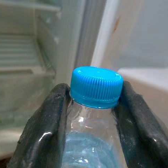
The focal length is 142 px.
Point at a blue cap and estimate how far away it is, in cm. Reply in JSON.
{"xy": [96, 86], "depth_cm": 7.3}
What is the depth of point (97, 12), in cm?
21.5
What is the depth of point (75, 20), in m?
0.271
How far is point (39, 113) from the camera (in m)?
0.067
